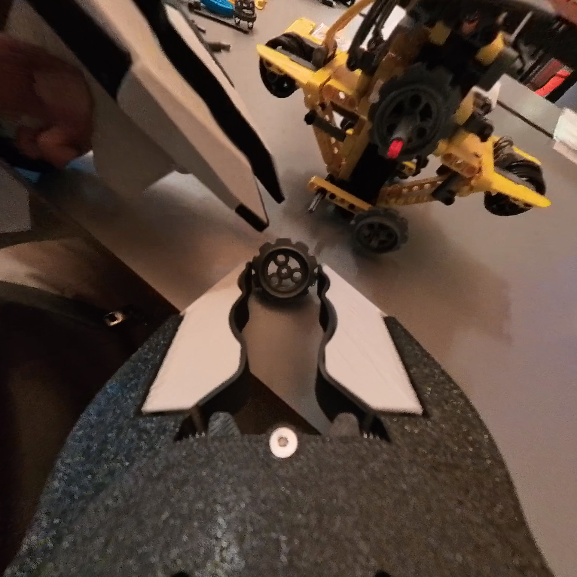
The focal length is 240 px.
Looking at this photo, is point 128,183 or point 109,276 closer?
point 128,183

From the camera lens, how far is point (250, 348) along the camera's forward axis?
138mm

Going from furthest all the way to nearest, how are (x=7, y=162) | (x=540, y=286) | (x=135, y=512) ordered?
(x=540, y=286)
(x=7, y=162)
(x=135, y=512)

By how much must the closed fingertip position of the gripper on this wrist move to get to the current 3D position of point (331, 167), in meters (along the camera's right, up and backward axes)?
(0.035, 0.083, -0.043)

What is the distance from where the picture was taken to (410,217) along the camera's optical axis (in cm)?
22.2

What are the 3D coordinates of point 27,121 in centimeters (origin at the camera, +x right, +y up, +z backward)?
(-12.3, 7.9, -11.4)

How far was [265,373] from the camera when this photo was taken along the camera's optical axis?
13.4 centimetres

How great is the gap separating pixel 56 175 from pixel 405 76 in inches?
8.14

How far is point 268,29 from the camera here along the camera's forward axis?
0.319 m

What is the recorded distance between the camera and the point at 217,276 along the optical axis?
152 mm

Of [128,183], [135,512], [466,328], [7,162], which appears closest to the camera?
[135,512]

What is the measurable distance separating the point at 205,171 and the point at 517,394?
235mm

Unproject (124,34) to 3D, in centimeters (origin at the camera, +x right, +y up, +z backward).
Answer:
(-4.9, 7.6, -7.2)

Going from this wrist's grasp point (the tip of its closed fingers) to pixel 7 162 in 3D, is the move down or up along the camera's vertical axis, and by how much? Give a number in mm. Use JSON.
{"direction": "up", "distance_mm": 59}

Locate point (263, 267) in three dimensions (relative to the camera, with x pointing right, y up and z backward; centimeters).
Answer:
(-1.4, 1.2, -14.0)

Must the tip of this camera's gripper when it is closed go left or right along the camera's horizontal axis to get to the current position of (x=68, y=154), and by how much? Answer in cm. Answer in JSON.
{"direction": "left", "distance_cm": 11.7}

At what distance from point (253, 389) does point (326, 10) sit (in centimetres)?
58.8

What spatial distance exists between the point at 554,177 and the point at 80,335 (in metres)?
0.568

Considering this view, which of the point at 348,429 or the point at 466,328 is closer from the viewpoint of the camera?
the point at 348,429

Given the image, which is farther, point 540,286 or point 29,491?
point 540,286

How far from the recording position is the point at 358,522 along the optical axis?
41 mm

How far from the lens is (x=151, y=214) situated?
159 millimetres

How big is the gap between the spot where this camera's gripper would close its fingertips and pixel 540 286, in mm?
244

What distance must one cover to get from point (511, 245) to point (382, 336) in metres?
0.253

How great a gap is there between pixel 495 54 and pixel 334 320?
0.145 metres

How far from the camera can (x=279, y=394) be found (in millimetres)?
131

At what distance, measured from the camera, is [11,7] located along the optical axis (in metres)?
0.083
